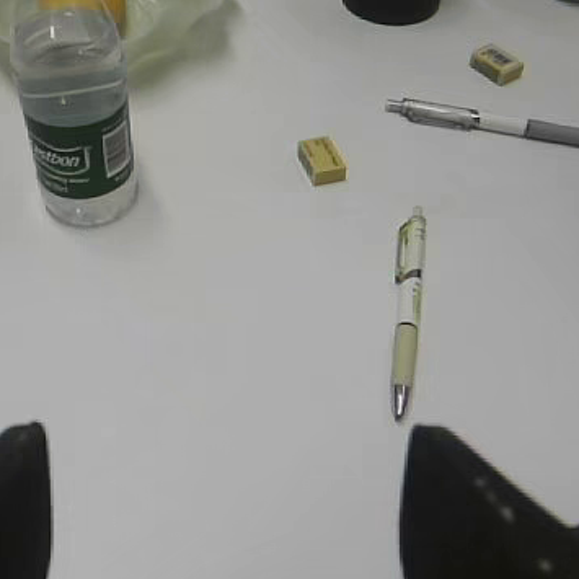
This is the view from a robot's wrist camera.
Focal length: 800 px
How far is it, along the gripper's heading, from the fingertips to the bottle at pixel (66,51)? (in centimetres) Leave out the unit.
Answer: 31.4
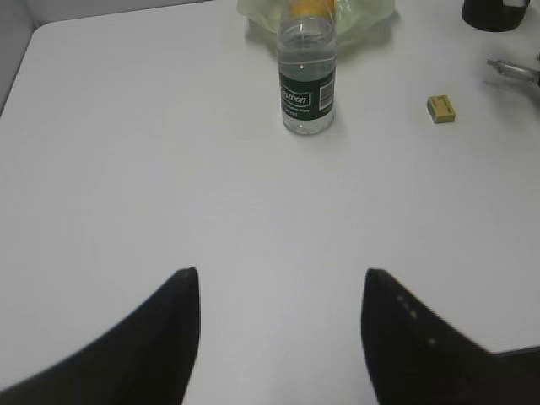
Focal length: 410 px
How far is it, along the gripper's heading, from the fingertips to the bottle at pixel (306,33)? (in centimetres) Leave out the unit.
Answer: 30.3
